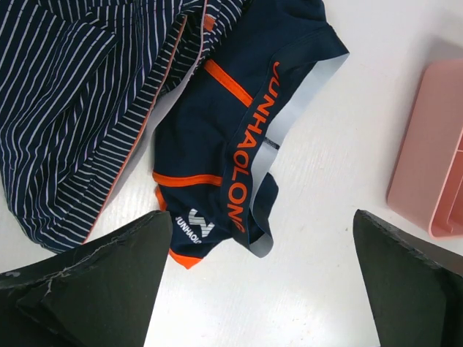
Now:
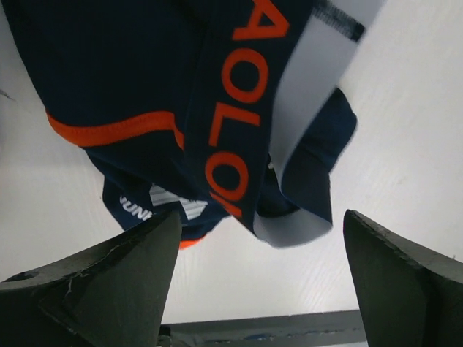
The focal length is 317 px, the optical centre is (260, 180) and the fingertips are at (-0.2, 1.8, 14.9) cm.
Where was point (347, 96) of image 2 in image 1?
[273, 176]
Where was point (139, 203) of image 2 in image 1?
[185, 220]
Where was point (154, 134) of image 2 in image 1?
[201, 184]
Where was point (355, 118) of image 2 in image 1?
[277, 186]
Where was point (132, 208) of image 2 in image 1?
[181, 223]
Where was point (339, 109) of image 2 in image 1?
[271, 181]
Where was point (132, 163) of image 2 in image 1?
[187, 197]
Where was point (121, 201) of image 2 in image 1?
[176, 218]
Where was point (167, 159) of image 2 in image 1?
[207, 194]
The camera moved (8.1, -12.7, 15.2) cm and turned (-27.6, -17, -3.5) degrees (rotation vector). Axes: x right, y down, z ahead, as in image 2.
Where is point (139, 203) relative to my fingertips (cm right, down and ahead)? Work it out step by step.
Same point in image 1: (185, 220)
Lens distortion: small
Corrected for the turn = (185, 220) rotated by (27.6, 17, 3.5) degrees = (283, 60)
Shift in x = 283 - 139 = 144 px
Pixels from centre = 283 - 260 = 23 px
Depth = (focal length * move right - pixels from centre * move ahead) / shift = (317 * 8.1 - 23 * 15.2) / 144 = (2567.7 - 349.6) / 144 = 2218.1 / 144 = 15.4 cm
Right of the camera = (x - centre x) * depth / focal length = (139 - 260) * 15.4 / 317 = -5.9 cm
Down from the camera = (y - centre y) * depth / focal length = (203 - 180) * 15.4 / 317 = 1.1 cm
From the fingertips = (right, down, depth) - fingertips = (-5.9, 1.1, 15.4) - (-0.2, 1.8, 14.9) = (-5.7, -0.7, 0.5) cm
Would closing now pinch that exact spot? no
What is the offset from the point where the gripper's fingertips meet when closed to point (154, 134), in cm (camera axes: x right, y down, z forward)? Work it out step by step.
Same point in image 1: (201, 184)
Lens distortion: small
Corrected for the turn = (201, 184) rotated by (27.6, 17, 3.5) degrees = (301, 18)
Shift in x = 301 - 154 = 147 px
Pixels from centre = 301 - 260 = 41 px
Depth = (focal length * move right - pixels from centre * move ahead) / shift = (317 * 8.1 - 41 * 15.2) / 147 = (2567.7 - 623.2) / 147 = 1944.5 / 147 = 13.2 cm
Right of the camera = (x - centre x) * depth / focal length = (154 - 260) * 13.2 / 317 = -4.4 cm
Down from the camera = (y - centre y) * depth / focal length = (134 - 180) * 13.2 / 317 = -1.9 cm
From the fingertips = (right, down, depth) - fingertips = (-4.4, -1.9, 13.2) - (-0.2, 1.8, 14.9) = (-4.2, -3.7, -1.7) cm
Would closing now pinch that exact spot? no
